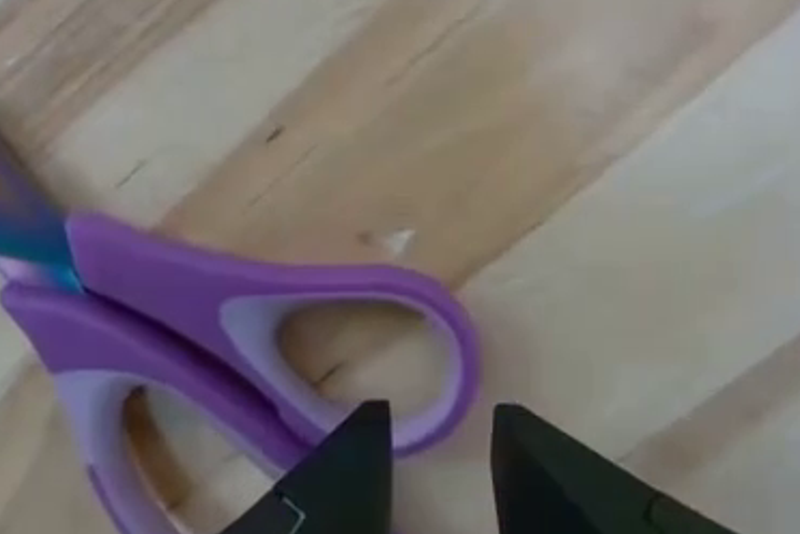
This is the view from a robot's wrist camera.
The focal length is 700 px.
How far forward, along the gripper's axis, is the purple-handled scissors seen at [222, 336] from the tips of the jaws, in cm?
Approx. 2.5 centimetres.
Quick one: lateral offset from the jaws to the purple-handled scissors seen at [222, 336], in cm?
Roughly 4.0 centimetres to the left for the purple-handled scissors seen at [222, 336].
